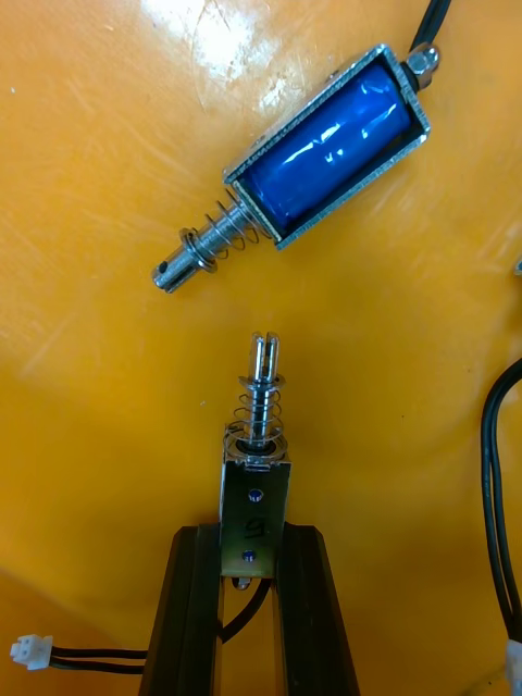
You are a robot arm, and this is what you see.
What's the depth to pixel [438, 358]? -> The distance from the camera to pixel [438, 358] is 0.091 m.
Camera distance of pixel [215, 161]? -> From the viewpoint of this photo, pixel [215, 161] is 0.080 m away.
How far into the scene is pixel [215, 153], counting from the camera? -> In camera coordinates, pixel [215, 153] has a depth of 0.079 m.
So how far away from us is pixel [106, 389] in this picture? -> The photo places pixel [106, 389] at a depth of 0.094 m.
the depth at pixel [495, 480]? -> Seen from the camera, pixel [495, 480] lies at a depth of 0.096 m.
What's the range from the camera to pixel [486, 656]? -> The camera is separated from pixel [486, 656] by 0.119 m.
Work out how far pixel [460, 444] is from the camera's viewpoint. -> The distance between the lens and pixel [460, 444] is 0.098 m.
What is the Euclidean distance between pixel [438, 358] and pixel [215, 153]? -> The actual distance between pixel [438, 358] and pixel [215, 153] is close to 0.062 m.
